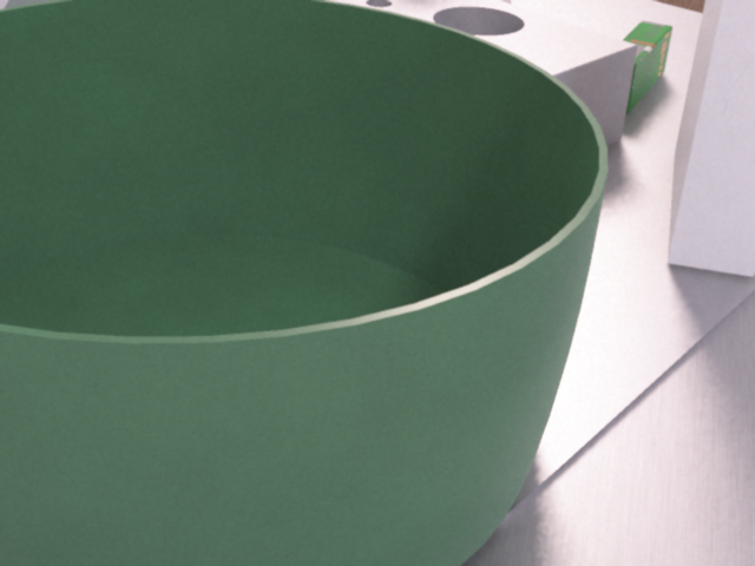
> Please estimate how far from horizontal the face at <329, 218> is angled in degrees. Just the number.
79
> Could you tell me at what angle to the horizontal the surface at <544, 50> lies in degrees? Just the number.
0
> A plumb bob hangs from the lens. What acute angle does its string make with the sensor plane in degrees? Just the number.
31
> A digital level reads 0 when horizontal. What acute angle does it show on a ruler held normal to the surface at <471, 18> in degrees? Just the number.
0
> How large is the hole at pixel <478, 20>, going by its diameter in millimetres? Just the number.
38
